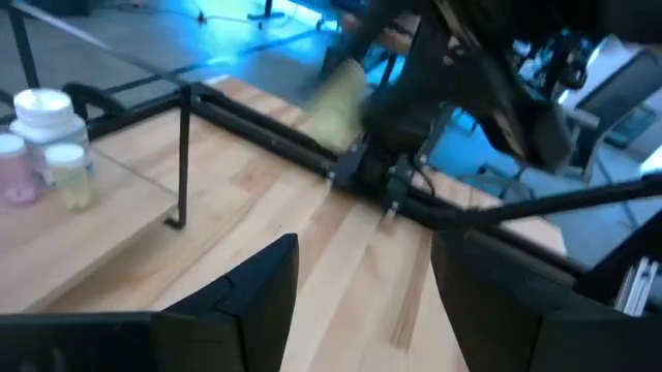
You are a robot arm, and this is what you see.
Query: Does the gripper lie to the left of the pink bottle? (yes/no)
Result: no
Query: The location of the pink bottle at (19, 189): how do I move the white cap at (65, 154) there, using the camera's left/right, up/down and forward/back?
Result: 2.2 in left, 1.2 in down and 0.7 in forward
